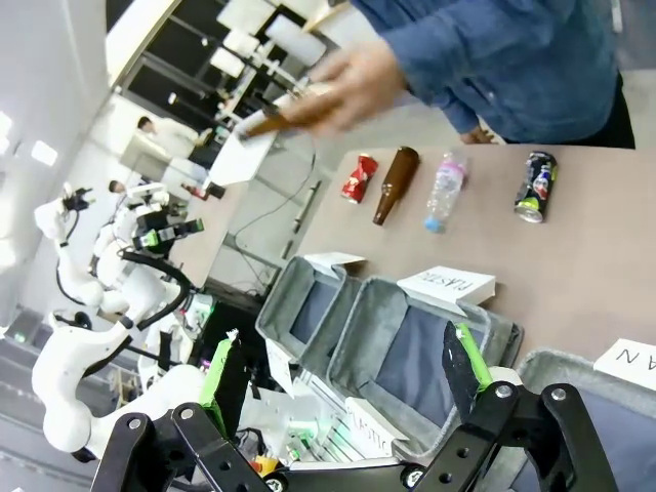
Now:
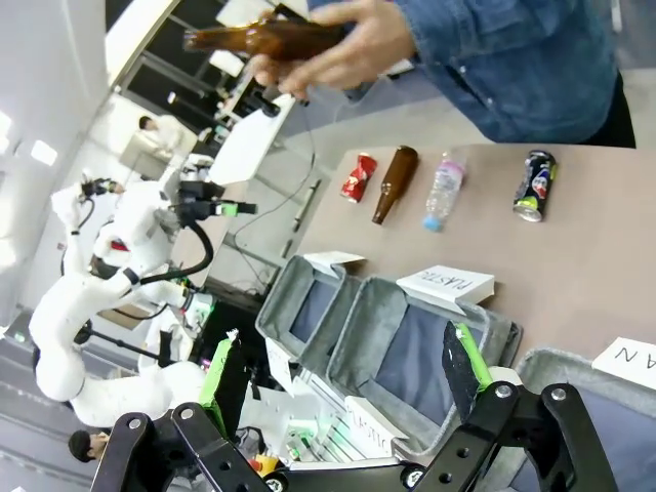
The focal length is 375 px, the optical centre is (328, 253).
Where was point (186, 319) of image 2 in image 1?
[186, 320]
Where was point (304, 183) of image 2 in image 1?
[305, 184]
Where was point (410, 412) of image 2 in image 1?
[411, 414]
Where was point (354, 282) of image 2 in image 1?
[354, 283]
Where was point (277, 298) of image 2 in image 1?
[277, 299]
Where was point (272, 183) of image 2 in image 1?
[272, 184]
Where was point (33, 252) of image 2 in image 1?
[33, 253]
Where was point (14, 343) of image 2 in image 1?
[14, 344]
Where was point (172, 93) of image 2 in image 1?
[173, 94]
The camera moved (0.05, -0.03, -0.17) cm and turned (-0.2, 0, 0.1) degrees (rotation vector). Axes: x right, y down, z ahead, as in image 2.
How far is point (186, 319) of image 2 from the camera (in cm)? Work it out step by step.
Match in image 1: (186, 320)
Lens distortion: too large to triangulate
Depth by eye ≈ 193.2 cm
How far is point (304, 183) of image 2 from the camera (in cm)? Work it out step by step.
Match in image 1: (305, 184)
Lens distortion: small
Corrected for the turn = (305, 184) rotated by (0.2, 0, -0.1) degrees = (305, 183)
Shift in x = 305 - 304 = 1 px, too small to triangulate
Depth by eye ≈ 303.8 cm
